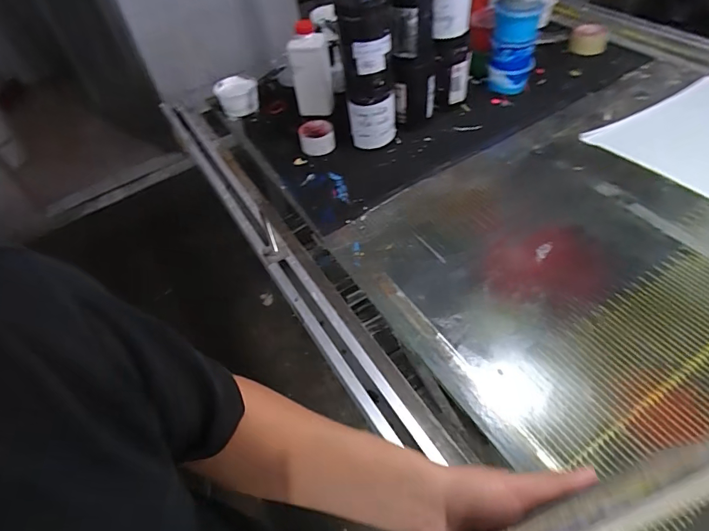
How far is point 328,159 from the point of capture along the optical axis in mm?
1014

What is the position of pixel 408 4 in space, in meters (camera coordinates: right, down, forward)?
(0.110, -0.529, 0.869)

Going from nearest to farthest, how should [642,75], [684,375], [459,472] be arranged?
1. [459,472]
2. [684,375]
3. [642,75]

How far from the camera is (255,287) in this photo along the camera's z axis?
1802mm

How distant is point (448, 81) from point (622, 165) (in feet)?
1.454

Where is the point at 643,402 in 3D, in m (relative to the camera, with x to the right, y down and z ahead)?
(0.406, 0.193, 0.603)

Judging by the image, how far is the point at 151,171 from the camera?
7.252ft

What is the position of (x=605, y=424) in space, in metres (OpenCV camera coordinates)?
(0.342, 0.217, 0.585)

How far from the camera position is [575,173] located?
0.938 metres

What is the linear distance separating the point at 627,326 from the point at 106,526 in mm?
727

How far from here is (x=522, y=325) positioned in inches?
27.38

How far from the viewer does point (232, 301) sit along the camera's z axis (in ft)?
6.271

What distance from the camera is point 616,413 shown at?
1.957 ft

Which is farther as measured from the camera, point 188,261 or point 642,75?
point 188,261

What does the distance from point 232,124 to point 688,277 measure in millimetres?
1069

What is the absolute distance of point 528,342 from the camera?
674 mm

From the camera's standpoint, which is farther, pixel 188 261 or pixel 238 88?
pixel 188 261

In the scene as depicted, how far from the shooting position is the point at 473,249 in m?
0.811

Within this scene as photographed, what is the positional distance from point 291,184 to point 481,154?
0.451 metres

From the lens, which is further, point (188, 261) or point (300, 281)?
point (188, 261)

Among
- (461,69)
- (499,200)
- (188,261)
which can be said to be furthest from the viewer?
(188,261)

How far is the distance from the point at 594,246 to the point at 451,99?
1.758 feet

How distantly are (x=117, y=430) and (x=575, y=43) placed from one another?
62.44 inches
